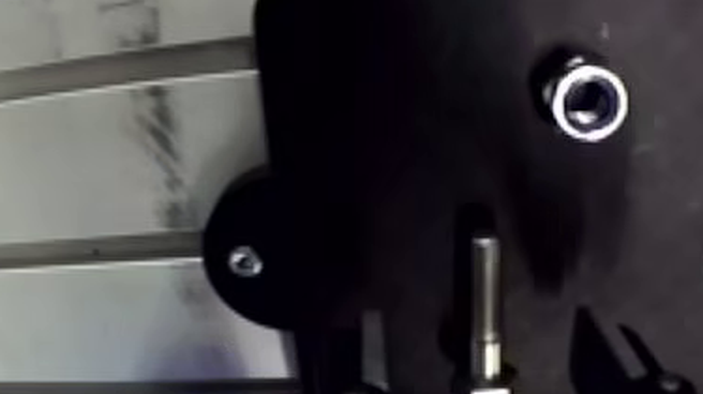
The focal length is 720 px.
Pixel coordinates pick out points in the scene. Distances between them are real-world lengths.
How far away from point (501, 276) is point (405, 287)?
2.5 cm

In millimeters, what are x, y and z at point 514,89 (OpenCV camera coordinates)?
(38, -26, 165)

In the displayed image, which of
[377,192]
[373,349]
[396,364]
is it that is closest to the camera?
[373,349]

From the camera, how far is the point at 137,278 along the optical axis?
0.638ft

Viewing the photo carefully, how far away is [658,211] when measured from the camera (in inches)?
6.96

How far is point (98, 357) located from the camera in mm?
206

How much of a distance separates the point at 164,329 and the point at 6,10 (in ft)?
0.328

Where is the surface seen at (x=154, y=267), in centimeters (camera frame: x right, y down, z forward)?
(-5.4, 1.9, 19.3)

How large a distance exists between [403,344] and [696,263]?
0.085m

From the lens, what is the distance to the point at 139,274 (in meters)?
0.194

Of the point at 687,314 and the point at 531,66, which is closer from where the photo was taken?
the point at 531,66

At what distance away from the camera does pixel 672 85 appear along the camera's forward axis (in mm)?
163

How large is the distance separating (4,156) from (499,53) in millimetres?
131

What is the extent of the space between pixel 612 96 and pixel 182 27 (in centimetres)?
10.1

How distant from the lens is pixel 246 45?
17.0 cm

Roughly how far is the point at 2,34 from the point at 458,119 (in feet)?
0.383

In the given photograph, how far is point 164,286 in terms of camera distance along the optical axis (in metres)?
0.195

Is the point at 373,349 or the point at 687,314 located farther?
the point at 687,314

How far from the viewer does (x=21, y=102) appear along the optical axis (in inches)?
6.84

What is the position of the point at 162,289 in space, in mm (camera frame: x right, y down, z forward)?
(-53, 26, 196)

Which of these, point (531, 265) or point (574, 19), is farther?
point (531, 265)

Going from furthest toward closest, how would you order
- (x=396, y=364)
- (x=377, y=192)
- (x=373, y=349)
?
(x=396, y=364) > (x=377, y=192) > (x=373, y=349)

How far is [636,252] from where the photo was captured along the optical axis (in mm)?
182
